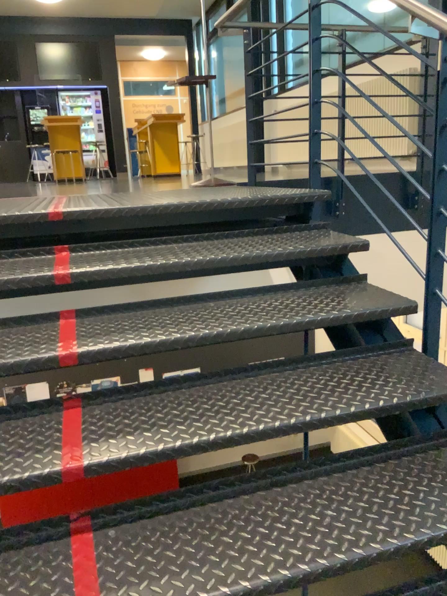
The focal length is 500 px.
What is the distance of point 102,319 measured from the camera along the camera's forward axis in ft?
5.35

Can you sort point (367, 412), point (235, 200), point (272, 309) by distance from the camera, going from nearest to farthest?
1. point (367, 412)
2. point (272, 309)
3. point (235, 200)

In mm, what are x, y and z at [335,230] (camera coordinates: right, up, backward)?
(552, 299, -2439)

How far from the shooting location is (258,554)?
3.53 feet

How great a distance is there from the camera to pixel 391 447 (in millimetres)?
1436

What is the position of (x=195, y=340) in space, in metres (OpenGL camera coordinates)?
(-0.08, -0.14, -1.49)

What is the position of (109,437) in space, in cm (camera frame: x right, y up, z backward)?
(-28, -37, -125)

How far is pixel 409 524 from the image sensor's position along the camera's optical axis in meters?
1.14

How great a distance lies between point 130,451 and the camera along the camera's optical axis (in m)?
1.20

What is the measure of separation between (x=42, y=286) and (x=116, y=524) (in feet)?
2.84

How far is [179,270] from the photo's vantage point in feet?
5.83

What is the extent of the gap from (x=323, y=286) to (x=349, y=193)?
1.71 metres

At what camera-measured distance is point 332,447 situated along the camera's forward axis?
1442mm

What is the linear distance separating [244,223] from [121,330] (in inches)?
34.1

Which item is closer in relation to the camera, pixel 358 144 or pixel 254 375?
pixel 254 375

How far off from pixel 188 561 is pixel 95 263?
3.24 ft

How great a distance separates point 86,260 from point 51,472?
0.78 m

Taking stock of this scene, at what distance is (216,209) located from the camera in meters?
2.05

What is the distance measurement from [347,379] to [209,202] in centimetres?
95

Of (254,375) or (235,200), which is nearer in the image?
(254,375)

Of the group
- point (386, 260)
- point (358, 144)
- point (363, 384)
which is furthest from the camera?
point (386, 260)

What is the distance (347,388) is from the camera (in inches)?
56.8
